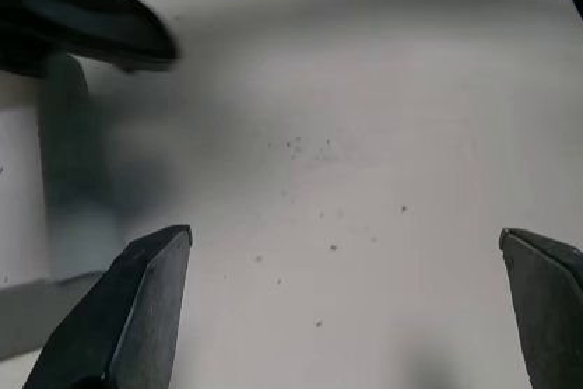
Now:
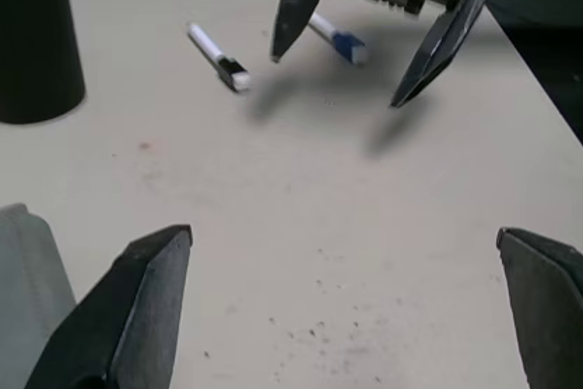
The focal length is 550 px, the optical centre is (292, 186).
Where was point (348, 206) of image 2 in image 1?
[346, 64]
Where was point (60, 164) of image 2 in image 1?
hidden
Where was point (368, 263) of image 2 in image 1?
[351, 103]
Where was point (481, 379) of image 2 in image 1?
[427, 183]
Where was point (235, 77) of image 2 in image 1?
out of view
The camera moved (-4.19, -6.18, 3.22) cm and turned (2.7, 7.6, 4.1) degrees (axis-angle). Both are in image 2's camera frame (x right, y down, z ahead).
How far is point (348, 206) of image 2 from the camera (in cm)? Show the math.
In image 1: (346, 64)
Lens distortion: small
With the camera's turn undone = (346, 64) rotated by (-2.7, -7.6, -4.1) degrees = (265, 90)
Parallax in y = 90 − 206 = -116 px
Pixels from centre = 90 − 186 = -96 px
Depth = (focal length × move down − pixels from centre × move ahead) ÷ parallax = (550 × (-6.18) − (-96) × 3.22) ÷ (-116) = (-3399 − (-309.12)) ÷ (-116) = -3089.88 ÷ (-116) = 26.6 cm
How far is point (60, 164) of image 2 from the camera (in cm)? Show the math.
In image 1: hidden, so can't triangulate
Depth by eye ≈ 29.5 cm
